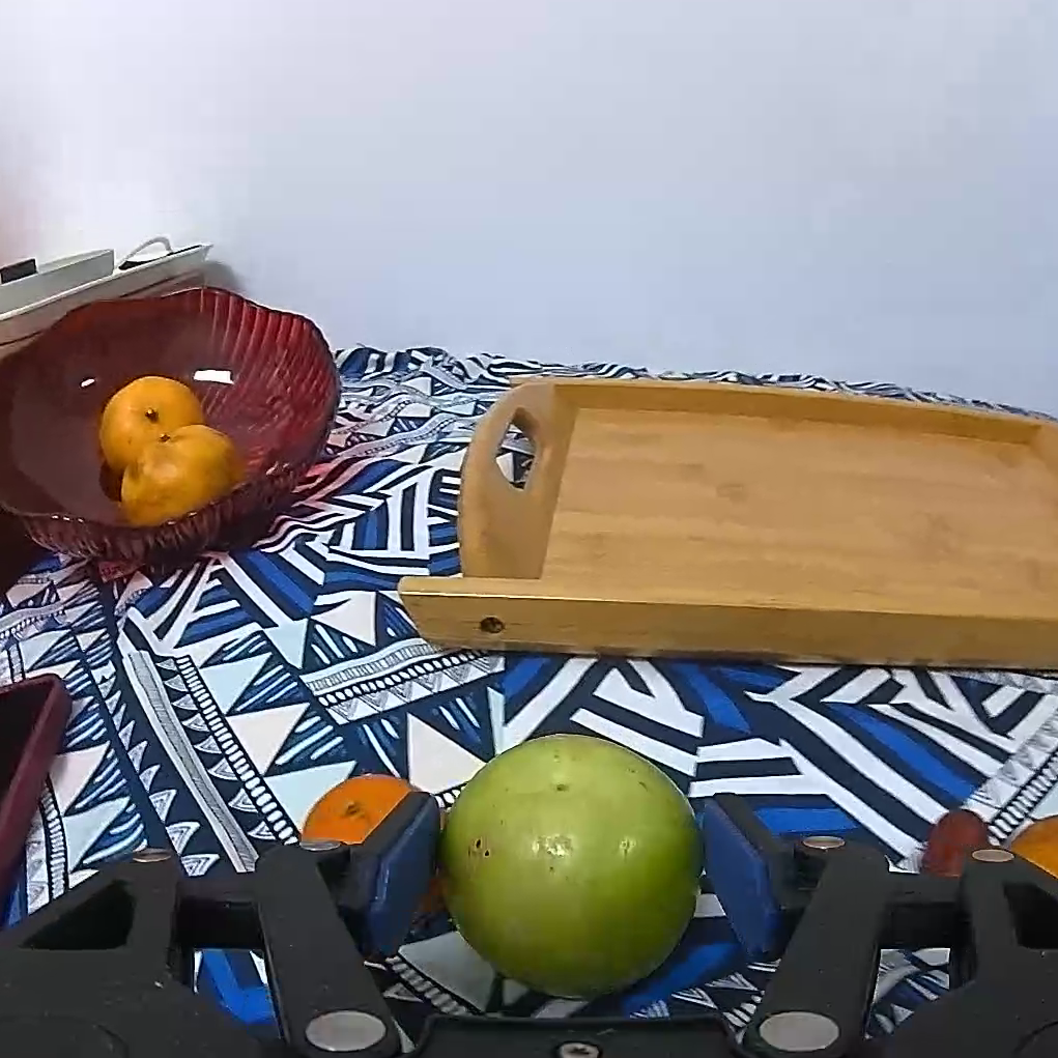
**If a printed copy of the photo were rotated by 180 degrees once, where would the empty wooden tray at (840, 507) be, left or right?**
left

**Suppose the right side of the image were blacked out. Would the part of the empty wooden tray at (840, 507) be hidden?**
yes

